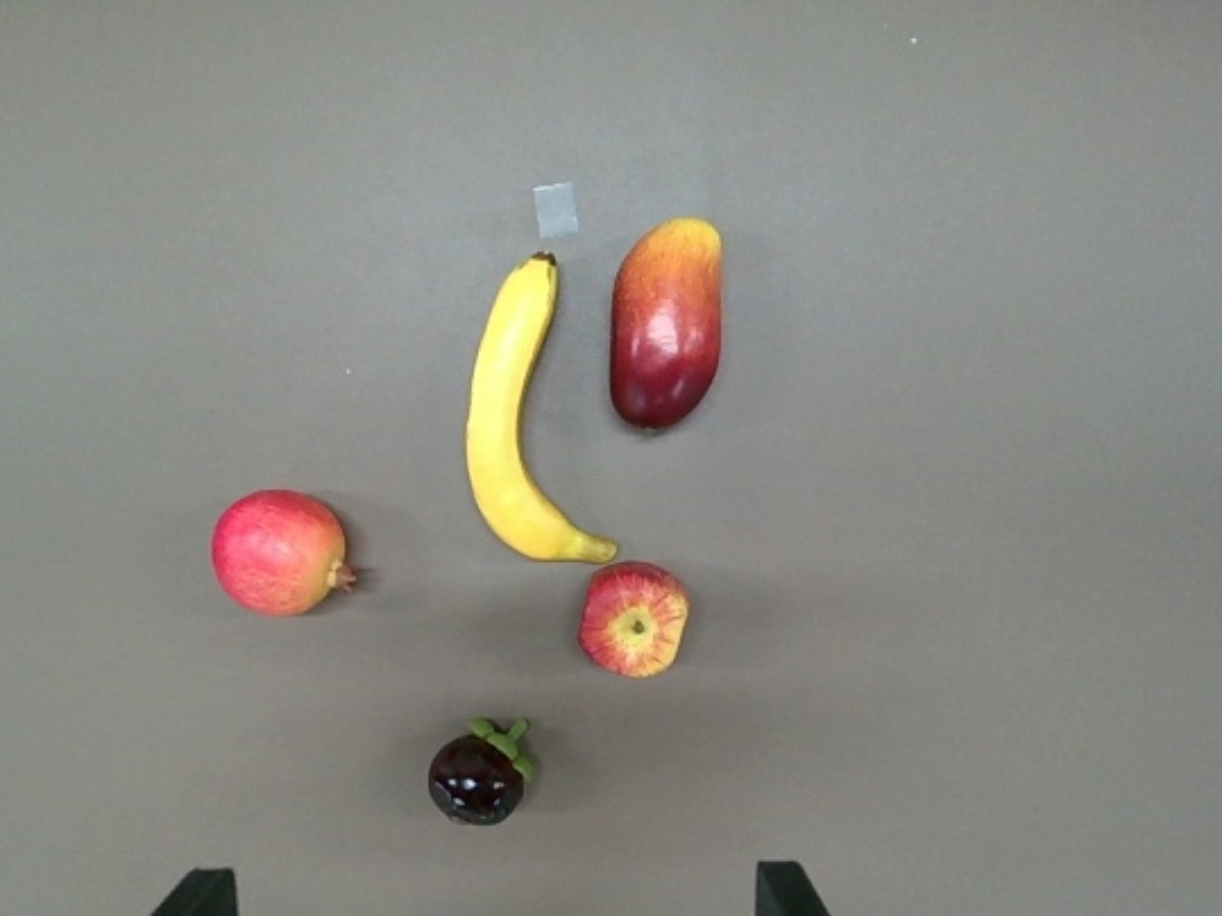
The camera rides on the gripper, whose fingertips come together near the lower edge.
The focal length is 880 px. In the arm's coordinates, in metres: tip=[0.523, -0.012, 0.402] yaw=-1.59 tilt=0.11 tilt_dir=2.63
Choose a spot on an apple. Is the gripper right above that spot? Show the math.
Apple: at (633, 617)
Going straight down, the gripper lands at: (574, 538)
Error right in the picture ≈ 0.036 m
Error up in the picture ≈ -0.040 m
Picture right, in the arm's axes = (cos(yaw), sin(yaw)) = (cos(-1.59), sin(-1.59)) = (-0.019, -1.000)
Picture up, in the arm's axes = (-sin(yaw), cos(yaw)) = (1.000, -0.019)
Move = error right × picture right + error up × picture up = 0.036 × (-0.019, -1.000) + (-0.040) × (1.000, -0.019) = (-0.041, -0.035) m
New position = tip + move = (0.523, -0.012) + (-0.041, -0.035) = (0.482, -0.047) m
Distance to move = √((-0.041)² + (-0.035)²) = 0.054 m
Lined up (within 0.02 m)? 0.054 ≥ 0.02, so no
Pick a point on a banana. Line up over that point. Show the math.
Banana: at (513, 504)
Going straight down, the gripper lands at: (574, 538)
Error right in the picture ≈ -0.035 m
Error up in the picture ≈ 0.023 m
Picture right, in the arm's axes = (cos(yaw), sin(yaw)) = (cos(-1.59), sin(-1.59)) = (-0.019, -1.000)
Picture up, in the arm's axes = (-sin(yaw), cos(yaw)) = (1.000, -0.019)
Move = error right × picture right + error up × picture up = -0.035 × (-0.019, -1.000) + 0.023 × (1.000, -0.019) = (0.024, 0.035) m
New position = tip + move = (0.523, -0.012) + (0.024, 0.035) = (0.547, 0.023) m
Distance to move = √(0.024² + 0.035²) = 0.042 m
Lined up before moving (within 0.02 m)? 0.042 ≥ 0.02, so no
